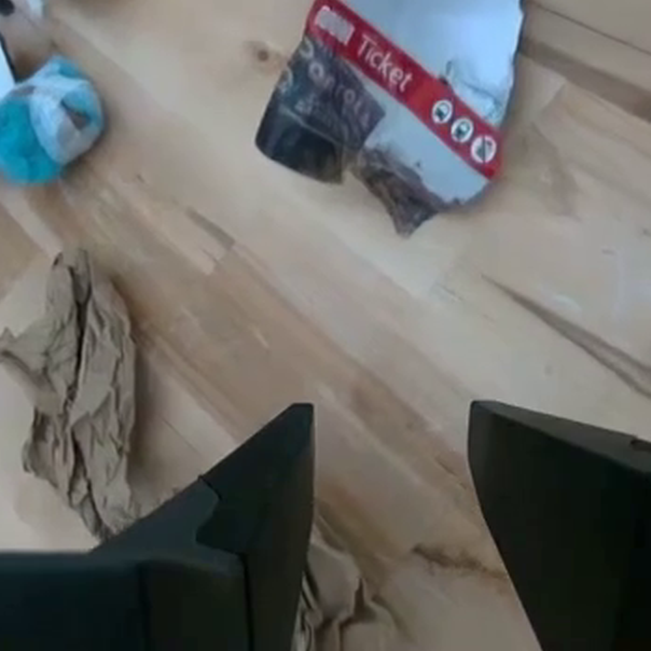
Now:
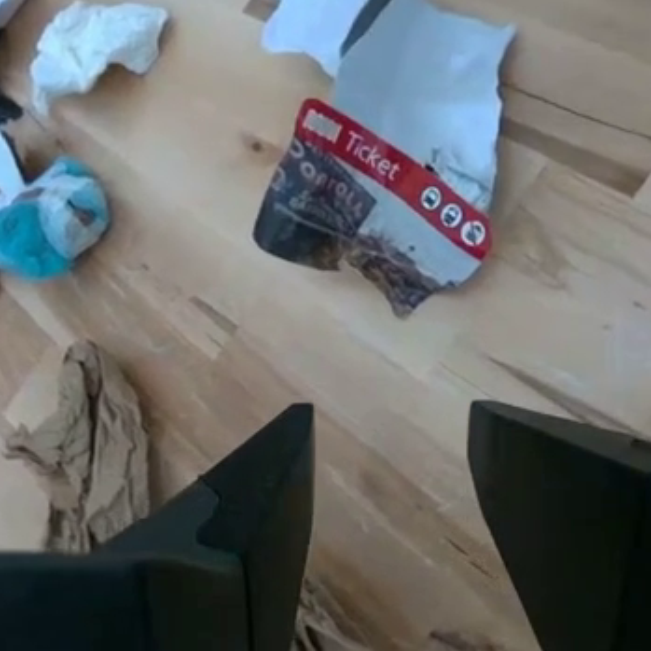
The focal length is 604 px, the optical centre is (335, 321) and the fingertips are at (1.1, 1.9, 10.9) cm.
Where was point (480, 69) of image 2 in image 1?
out of view
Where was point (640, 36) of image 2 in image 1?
out of view
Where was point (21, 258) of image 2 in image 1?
[10, 159]
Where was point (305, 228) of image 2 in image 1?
[310, 135]
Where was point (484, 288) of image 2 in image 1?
[490, 208]
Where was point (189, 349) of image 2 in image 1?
[182, 262]
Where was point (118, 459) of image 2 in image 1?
[105, 368]
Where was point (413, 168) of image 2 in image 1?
[425, 79]
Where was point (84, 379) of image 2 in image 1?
[73, 285]
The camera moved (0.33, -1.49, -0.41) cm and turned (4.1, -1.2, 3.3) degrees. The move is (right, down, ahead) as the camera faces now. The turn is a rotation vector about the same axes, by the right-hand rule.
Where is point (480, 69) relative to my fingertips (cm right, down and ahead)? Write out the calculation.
Same point in image 1: out of view, so can't triangulate
Depth by eye ≈ 21.9 cm
Right of the camera = (x - centre x) · depth / focal length = (480 - 335) · 21.9 / 604 = 5.3 cm
Down from the camera = (y - centre y) · depth / focal length = (69 - 321) · 21.9 / 604 = -9.1 cm
Offset = (right, down, depth) - fingertips = (5.3, -9.1, 21.9) - (1.1, 1.9, 10.9) = (4.2, -11.0, 11.0) cm
Between the fingers? no
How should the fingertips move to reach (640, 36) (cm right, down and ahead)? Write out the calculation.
Same point in image 1: out of view, so can't triangulate
Depth by eye ≈ 21.2 cm
Right of the camera ≈ 10.9 cm
Down from the camera ≈ -10.1 cm
Offset = (right, down, depth) - fingertips = (10.9, -10.1, 21.2) - (1.1, 1.9, 10.9) = (9.8, -12.0, 10.3) cm
Between the fingers? no
